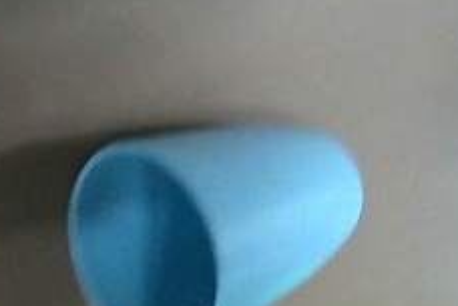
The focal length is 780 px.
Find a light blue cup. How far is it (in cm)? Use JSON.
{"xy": [274, 218], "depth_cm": 26.2}
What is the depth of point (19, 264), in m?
0.29
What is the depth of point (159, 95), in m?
0.30
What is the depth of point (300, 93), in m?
0.35
